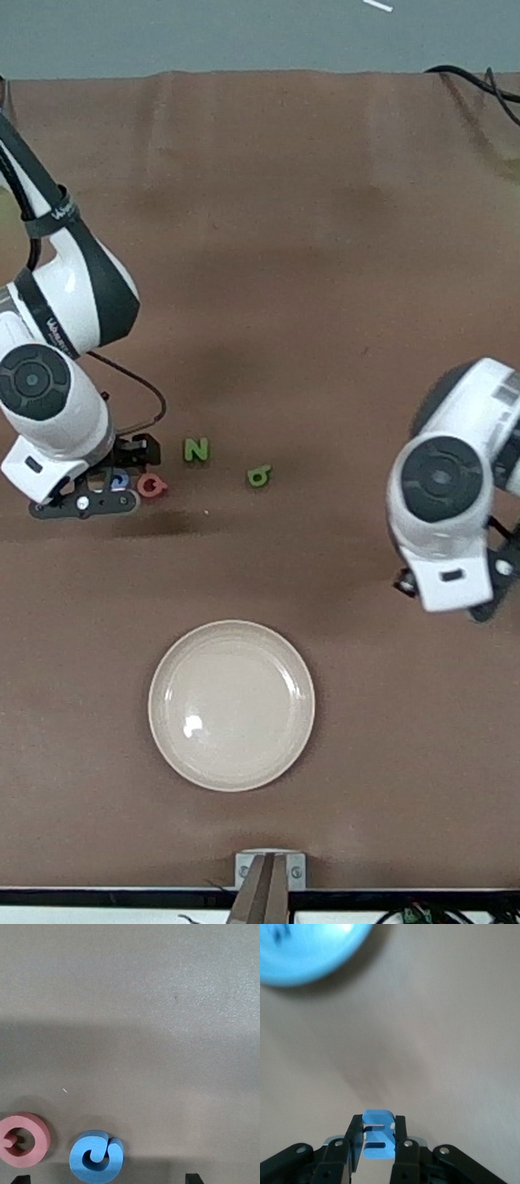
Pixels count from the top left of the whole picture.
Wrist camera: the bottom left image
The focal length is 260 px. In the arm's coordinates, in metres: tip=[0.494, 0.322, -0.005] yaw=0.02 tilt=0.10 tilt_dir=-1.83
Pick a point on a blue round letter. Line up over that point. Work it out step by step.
Blue round letter: at (97, 1157)
Where the gripper would land: (108, 1178)
Offset right in the image ≈ -0.006 m
Offset up in the image ≈ 0.019 m
Image right, in the arm's axes = (cos(yaw), sin(yaw)) = (cos(0.02), sin(0.02)) = (1.000, 0.020)
Image up, in the arm's axes = (-sin(yaw), cos(yaw)) = (-0.020, 1.000)
Move = offset right · image right + offset up · image up = -0.006 · (1.000, 0.020) + 0.019 · (-0.020, 1.000) = (-0.006, 0.019) m
Goal = tip + move = (0.494, 0.322) + (-0.006, 0.019) = (0.488, 0.341) m
Distance to move = √((-0.006)² + 0.019²) = 0.01992 m
Lined up already (within 0.02 m)? 0.01992 < 0.02, so yes
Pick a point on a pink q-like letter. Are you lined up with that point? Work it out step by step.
Pink q-like letter: at (18, 1139)
Where the gripper would land: (108, 1178)
Offset right in the image ≈ -0.053 m
Offset up in the image ≈ 0.028 m
Image right, in the arm's axes = (cos(yaw), sin(yaw)) = (cos(0.02), sin(0.02)) = (1.000, 0.020)
Image up, in the arm's axes = (-sin(yaw), cos(yaw)) = (-0.020, 1.000)
Move = offset right · image right + offset up · image up = -0.053 · (1.000, 0.020) + 0.028 · (-0.020, 1.000) = (-0.054, 0.027) m
Goal = tip + move = (0.494, 0.322) + (-0.054, 0.027) = (0.440, 0.349) m
Distance to move = √((-0.054)² + 0.027²) = 0.060 m
Lined up (within 0.02 m)? 0.060 ≥ 0.02, so no
